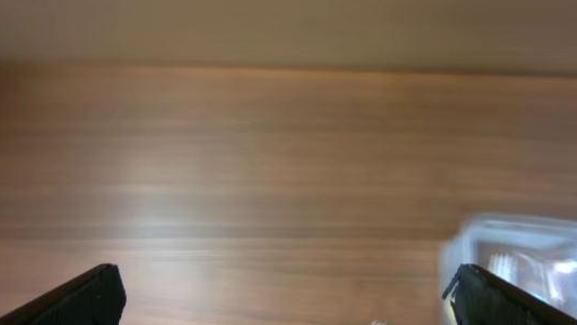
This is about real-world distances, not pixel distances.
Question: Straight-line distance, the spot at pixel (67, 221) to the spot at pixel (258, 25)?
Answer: Around 355 mm.

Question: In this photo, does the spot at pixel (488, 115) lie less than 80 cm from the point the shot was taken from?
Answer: yes

